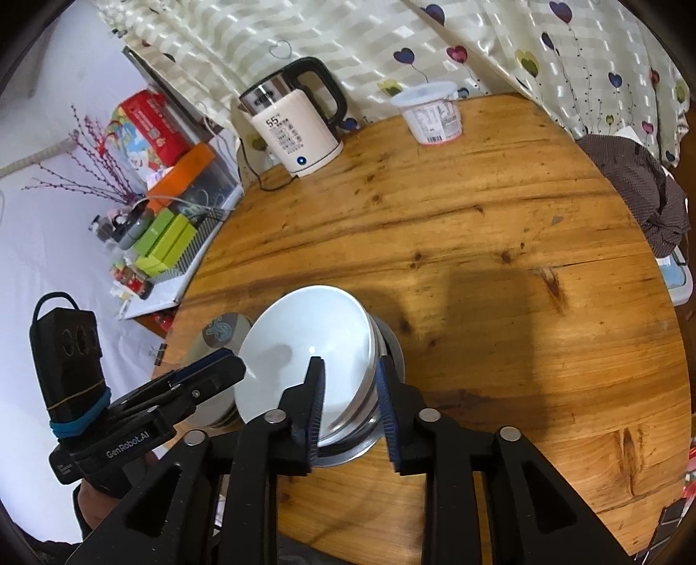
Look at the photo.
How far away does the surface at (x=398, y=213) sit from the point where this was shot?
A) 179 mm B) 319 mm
B
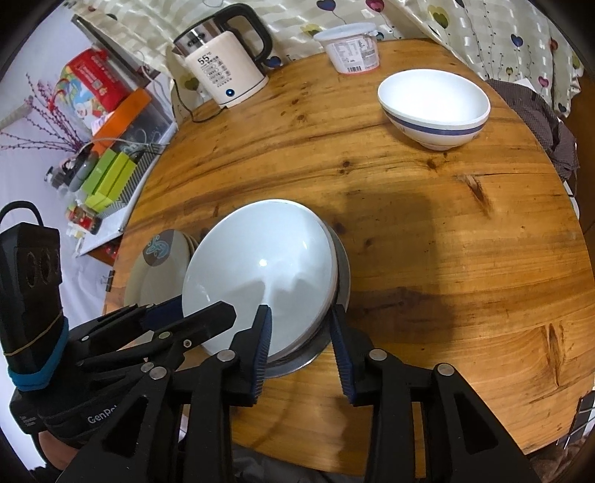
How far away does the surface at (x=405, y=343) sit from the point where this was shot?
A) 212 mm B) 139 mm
B
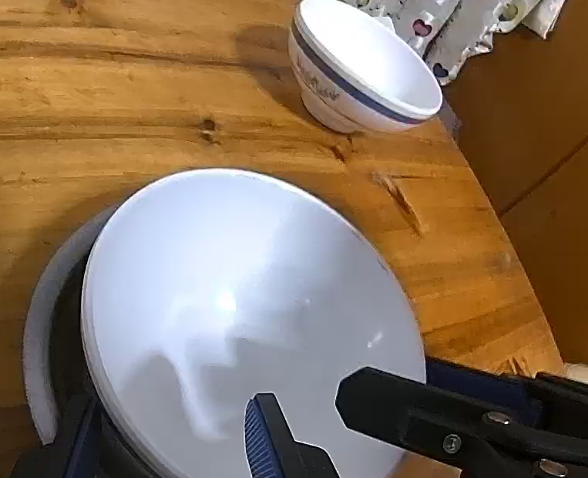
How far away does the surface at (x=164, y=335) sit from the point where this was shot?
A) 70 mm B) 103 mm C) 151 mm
C
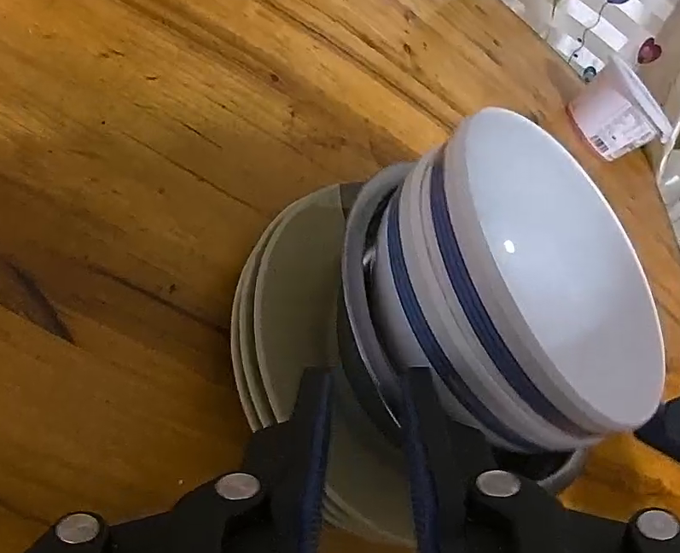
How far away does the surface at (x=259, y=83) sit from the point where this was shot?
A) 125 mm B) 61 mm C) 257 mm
C
